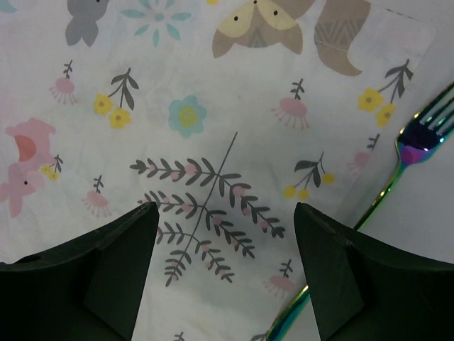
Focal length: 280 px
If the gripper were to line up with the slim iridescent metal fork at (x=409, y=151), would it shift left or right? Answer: Right.
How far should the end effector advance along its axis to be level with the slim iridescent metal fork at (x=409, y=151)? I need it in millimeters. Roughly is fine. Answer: Approx. 39 millimetres.
